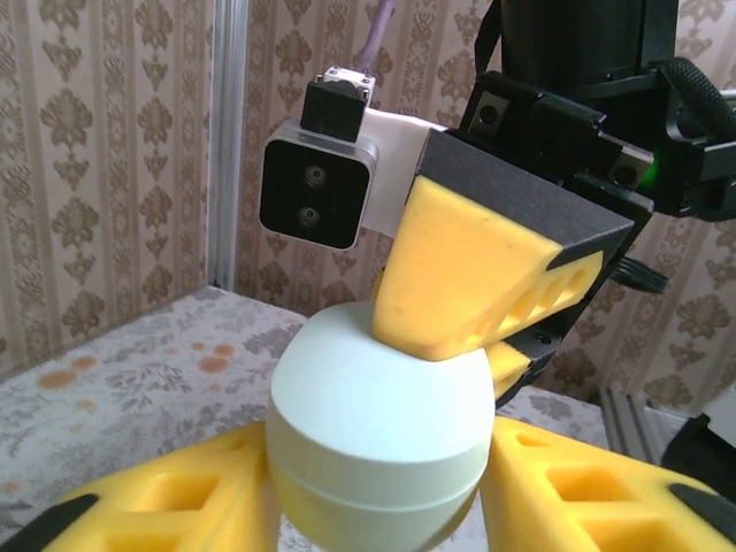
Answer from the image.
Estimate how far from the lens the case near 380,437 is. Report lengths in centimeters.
6.6
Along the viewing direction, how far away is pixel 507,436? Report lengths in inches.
3.1
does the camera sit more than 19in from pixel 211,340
Yes.
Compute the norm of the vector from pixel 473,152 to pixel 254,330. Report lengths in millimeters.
661
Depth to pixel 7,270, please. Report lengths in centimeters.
53.5
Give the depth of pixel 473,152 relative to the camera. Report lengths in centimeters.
11.1
